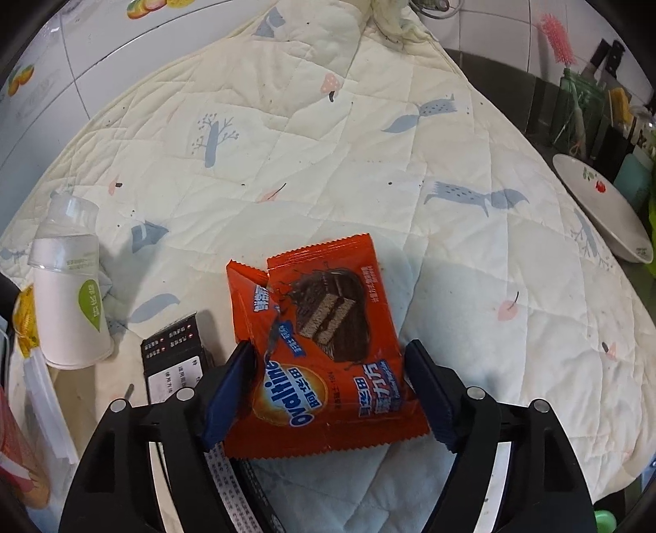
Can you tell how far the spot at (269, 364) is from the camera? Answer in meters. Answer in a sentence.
The distance from the camera to the spot at (269, 364) comes out to 0.094m.
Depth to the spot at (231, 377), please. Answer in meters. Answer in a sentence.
From where the picture was taken, the spot at (231, 377) is about 0.083m away.
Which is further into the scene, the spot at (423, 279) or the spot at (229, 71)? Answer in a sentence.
Given the spot at (423, 279) and the spot at (229, 71), the farther one from the lens is the spot at (229, 71).
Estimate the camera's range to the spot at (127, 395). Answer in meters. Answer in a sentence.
From the lens, the spot at (127, 395) is about 0.113m away.
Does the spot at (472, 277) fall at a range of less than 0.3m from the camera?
yes
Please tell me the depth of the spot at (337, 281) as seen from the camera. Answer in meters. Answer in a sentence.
The camera is separated from the spot at (337, 281) by 0.122m.
